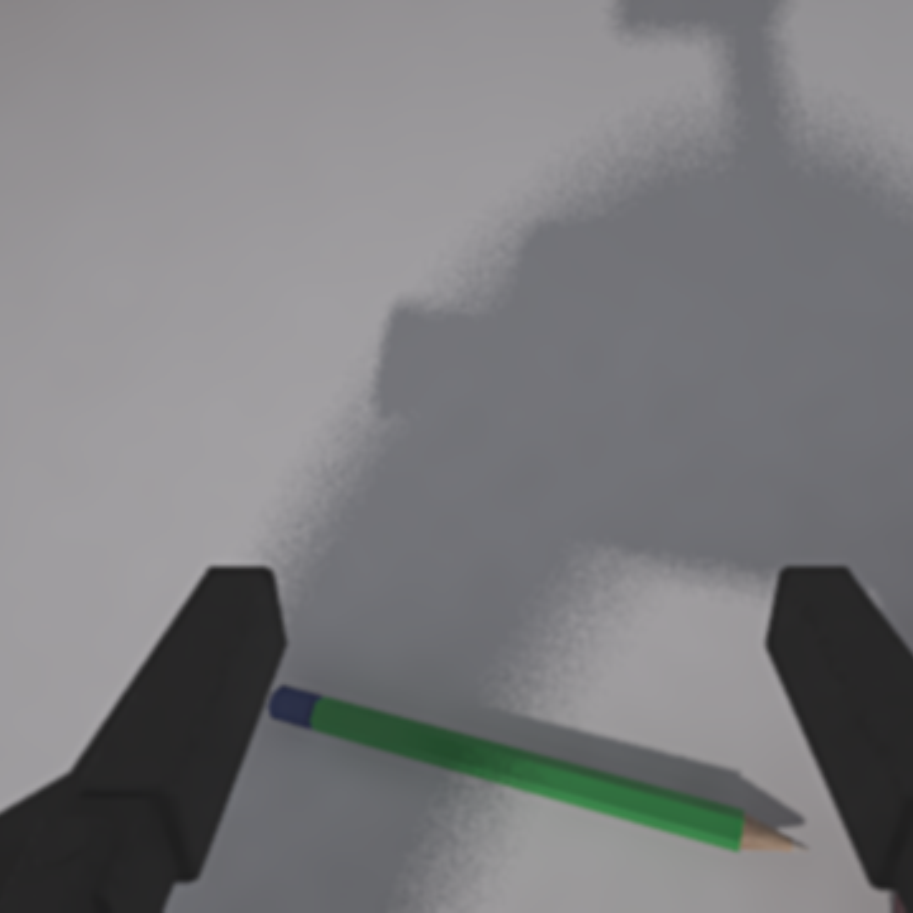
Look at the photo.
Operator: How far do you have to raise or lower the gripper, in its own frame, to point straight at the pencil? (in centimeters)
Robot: Down 5.3 cm
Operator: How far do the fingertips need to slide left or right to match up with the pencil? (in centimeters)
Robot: Right 0.3 cm
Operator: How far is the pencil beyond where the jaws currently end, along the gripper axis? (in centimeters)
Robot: 1.4 cm
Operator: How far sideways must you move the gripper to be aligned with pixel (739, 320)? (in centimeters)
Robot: Right 5.7 cm
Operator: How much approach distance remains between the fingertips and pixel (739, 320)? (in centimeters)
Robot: 9.8 cm
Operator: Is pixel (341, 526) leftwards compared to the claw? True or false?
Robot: True
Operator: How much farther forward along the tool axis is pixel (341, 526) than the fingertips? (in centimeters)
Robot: 7.0 cm
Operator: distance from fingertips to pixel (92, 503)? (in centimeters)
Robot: 15.2 cm
